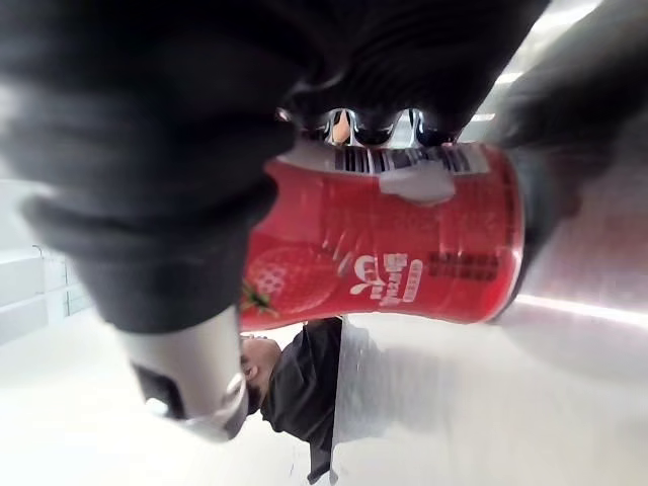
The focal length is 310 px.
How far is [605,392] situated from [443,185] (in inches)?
3.76

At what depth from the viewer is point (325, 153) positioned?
12.4 centimetres

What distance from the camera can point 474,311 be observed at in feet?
0.460

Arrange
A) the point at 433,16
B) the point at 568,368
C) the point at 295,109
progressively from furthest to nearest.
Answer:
the point at 568,368 > the point at 295,109 > the point at 433,16

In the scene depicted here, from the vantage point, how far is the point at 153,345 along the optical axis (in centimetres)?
7.1

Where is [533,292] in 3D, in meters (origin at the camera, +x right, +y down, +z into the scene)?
(0.102, 0.017, 0.144)

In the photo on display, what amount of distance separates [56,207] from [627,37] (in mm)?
171

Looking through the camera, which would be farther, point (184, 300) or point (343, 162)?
point (343, 162)

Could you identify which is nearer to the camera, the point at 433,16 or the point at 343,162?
the point at 433,16

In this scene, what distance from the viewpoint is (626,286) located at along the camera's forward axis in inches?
4.01

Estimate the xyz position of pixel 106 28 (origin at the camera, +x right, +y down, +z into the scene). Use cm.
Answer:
(-2.6, -2.8, 3.8)

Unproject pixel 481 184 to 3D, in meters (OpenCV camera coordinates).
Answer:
(0.070, -0.030, 0.131)

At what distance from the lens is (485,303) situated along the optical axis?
13.8cm

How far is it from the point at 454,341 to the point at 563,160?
128 millimetres

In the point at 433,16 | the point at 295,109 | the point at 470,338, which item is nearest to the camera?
the point at 433,16

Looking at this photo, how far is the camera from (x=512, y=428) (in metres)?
0.157

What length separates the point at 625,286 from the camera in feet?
0.335

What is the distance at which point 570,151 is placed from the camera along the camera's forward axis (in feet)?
0.411

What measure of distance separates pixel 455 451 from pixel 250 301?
19.1cm

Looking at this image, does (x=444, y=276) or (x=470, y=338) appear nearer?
(x=444, y=276)

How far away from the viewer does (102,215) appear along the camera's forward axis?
52mm

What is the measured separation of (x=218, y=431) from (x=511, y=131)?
0.620ft

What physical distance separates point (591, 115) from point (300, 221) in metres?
0.119
